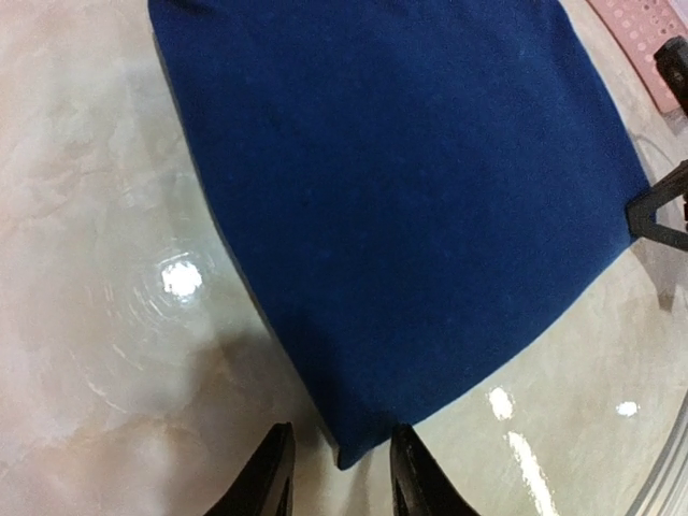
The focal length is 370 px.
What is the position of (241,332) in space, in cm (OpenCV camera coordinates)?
(-2.8, 2.3, 10.0)

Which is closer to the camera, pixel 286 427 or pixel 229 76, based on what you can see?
pixel 286 427

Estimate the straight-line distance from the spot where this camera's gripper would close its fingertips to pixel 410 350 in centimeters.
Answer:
3.5

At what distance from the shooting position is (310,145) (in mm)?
114

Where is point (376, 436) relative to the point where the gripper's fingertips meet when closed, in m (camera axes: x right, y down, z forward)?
(0.011, 0.005, 0.011)

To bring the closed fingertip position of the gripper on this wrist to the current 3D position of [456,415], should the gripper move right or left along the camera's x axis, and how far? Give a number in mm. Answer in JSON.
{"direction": "right", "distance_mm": 40}

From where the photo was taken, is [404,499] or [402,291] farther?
[402,291]

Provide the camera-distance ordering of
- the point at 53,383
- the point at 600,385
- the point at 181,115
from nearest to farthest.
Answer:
the point at 53,383 → the point at 181,115 → the point at 600,385

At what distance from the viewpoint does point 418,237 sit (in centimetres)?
11.9

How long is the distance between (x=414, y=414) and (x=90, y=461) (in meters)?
0.101

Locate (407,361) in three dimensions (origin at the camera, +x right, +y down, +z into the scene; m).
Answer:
(0.021, 0.034, 0.110)

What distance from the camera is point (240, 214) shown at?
0.345 ft

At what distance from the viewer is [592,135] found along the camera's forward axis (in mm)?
176

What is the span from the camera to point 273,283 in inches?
4.09

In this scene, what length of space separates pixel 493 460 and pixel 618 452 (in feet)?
0.345

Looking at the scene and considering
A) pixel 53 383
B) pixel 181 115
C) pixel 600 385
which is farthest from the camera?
pixel 600 385

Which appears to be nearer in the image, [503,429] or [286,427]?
[286,427]

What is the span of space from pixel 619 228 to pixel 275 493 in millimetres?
212

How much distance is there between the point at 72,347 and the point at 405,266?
105 mm

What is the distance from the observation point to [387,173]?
0.120 meters

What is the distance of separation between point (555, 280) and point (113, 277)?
164 mm

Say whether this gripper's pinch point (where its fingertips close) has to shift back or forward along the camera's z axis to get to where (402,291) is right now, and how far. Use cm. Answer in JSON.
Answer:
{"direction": "forward", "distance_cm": 2.1}

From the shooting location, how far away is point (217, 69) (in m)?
0.111

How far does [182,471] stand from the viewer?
0.276 ft

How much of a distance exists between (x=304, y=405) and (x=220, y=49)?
0.401ft

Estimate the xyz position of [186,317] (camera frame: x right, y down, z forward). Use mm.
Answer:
(-43, 18, 95)

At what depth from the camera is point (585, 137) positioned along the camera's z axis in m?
0.171
